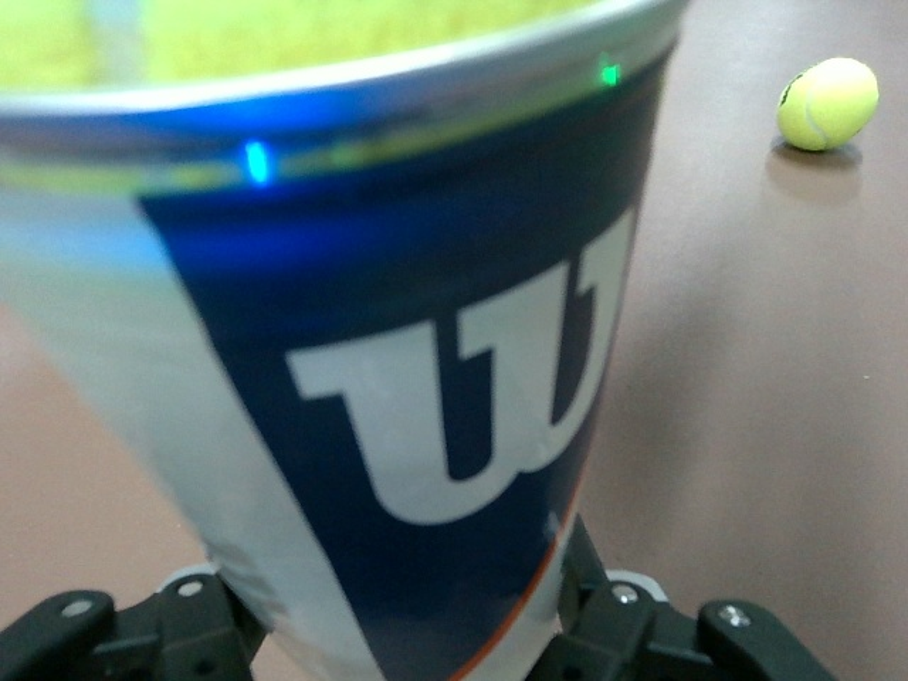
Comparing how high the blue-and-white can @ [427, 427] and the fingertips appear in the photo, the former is higher.
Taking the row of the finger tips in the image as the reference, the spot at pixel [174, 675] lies below it.
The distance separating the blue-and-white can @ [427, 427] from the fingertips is 0.11 m.
